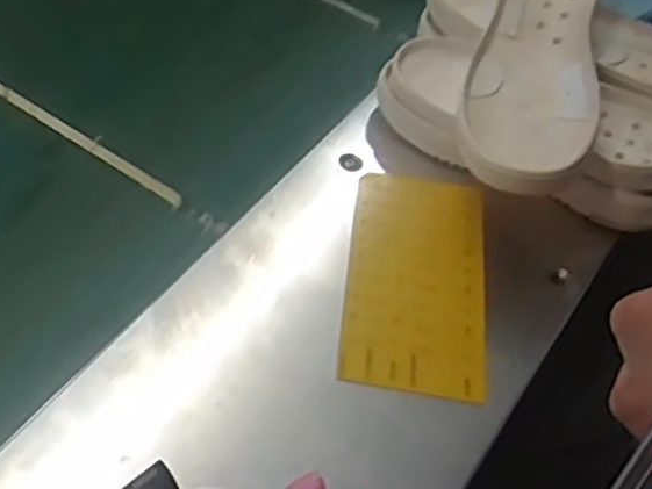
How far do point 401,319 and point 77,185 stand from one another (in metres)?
0.282

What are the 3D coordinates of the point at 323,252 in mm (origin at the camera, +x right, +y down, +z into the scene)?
(-3, 6, 560)

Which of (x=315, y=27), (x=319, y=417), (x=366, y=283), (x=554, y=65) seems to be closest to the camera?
(x=319, y=417)

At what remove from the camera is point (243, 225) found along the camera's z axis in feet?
1.894

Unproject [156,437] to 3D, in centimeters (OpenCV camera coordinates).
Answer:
(-10.2, 11.6, 45.5)

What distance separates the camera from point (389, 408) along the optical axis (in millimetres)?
493

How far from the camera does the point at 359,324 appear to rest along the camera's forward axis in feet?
1.736

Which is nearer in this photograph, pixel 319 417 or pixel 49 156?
pixel 319 417

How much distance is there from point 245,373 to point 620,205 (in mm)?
307

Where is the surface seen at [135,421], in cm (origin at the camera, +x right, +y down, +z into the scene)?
(-11.6, 10.7, 45.8)

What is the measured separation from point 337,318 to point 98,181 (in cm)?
23.3

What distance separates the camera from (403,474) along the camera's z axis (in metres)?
0.466

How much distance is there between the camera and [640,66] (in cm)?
64.5

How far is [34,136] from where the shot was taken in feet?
2.082

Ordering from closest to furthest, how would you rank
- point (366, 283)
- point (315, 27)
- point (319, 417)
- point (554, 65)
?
1. point (319, 417)
2. point (366, 283)
3. point (554, 65)
4. point (315, 27)

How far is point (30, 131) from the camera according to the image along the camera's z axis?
63.7 centimetres

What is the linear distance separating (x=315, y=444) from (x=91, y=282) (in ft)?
0.756

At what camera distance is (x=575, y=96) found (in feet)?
1.930

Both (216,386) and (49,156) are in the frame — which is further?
(49,156)

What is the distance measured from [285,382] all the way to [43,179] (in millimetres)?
276

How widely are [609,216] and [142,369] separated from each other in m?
0.364

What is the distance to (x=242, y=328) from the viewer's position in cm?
51.5
